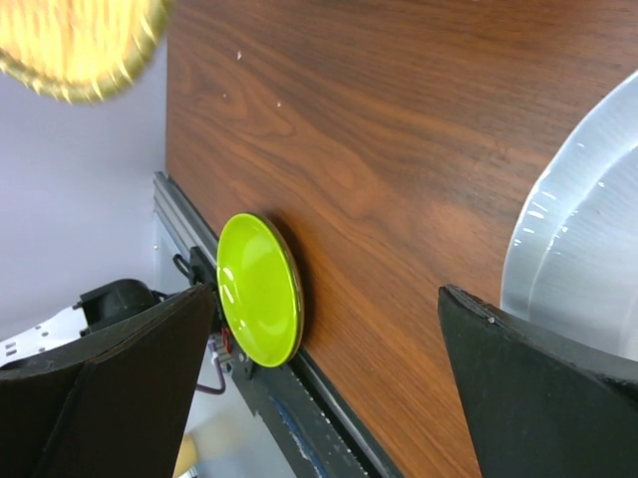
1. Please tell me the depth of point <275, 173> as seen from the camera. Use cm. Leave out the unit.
36.0
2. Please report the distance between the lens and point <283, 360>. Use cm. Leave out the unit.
35.6
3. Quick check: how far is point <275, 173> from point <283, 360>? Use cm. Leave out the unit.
17.1
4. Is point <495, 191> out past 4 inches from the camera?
yes
